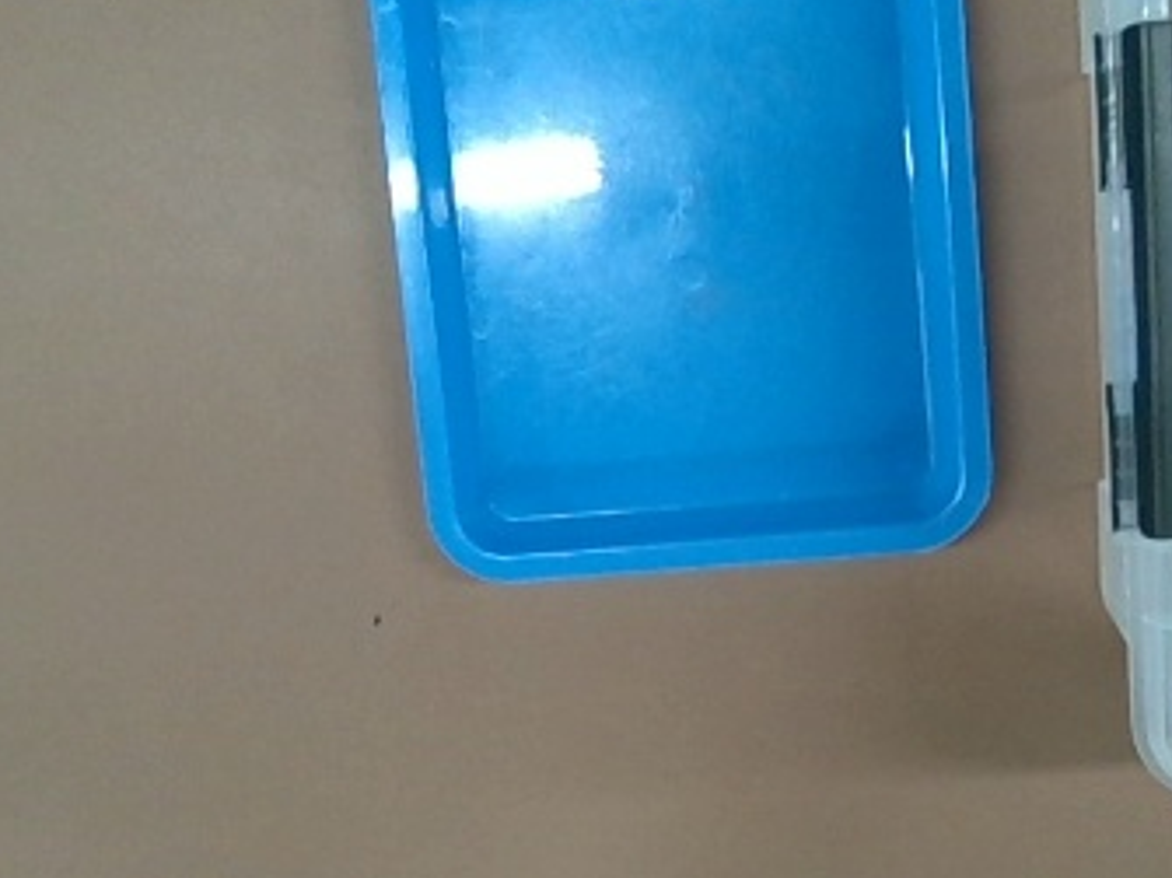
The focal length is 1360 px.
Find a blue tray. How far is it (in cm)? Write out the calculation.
Position in the image: (673, 43)
Edge pixels: (397, 221), (972, 169)
Size in pixels = √((972 - 397)² + (221 - 169)²) = 577 px
True size ≈ 26.4 cm
Distance from the camera = focal length · true size / size in pixels = 1360 · 26.4 / 577 = 62.2 cm
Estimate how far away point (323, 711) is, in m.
0.688
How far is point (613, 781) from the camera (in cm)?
68.7
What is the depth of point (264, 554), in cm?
67.7
